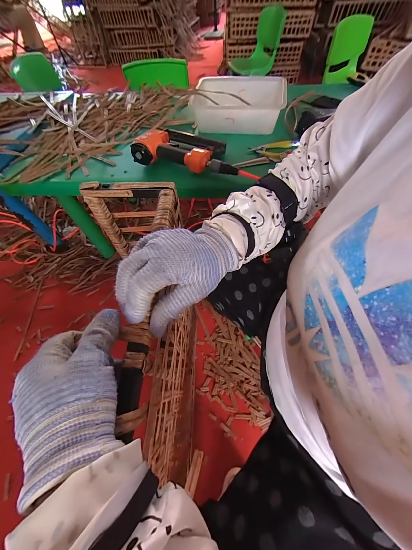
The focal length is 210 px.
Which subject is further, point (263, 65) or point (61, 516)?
point (263, 65)

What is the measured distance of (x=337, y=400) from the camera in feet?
0.525

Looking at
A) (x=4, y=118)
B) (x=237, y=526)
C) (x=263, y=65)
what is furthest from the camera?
(x=263, y=65)

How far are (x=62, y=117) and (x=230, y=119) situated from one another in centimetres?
63.2

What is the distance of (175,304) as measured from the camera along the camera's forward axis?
0.187 m

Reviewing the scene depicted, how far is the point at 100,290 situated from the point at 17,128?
67.3 centimetres

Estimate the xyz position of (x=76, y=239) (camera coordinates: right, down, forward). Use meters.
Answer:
(-0.729, -0.198, 1.160)

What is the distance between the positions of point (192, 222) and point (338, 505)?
3.717 ft

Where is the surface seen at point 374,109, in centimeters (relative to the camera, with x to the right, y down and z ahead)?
(14.1, -13.8, 17.2)

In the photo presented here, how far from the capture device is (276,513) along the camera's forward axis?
278 mm

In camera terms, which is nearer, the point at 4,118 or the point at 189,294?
the point at 189,294

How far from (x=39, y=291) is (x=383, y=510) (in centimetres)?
130.7

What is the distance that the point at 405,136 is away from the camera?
0.150 meters

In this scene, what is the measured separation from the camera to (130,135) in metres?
0.692

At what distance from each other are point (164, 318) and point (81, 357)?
0.068 meters

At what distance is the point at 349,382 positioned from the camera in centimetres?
15.2

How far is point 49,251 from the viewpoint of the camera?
1119mm

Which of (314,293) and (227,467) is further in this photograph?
(227,467)

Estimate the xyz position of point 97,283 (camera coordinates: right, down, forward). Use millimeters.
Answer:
(-538, 40, 1016)

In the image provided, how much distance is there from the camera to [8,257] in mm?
1152

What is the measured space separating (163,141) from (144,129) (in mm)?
209

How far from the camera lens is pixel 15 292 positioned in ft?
3.375

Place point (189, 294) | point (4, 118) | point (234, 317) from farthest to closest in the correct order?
1. point (4, 118)
2. point (234, 317)
3. point (189, 294)
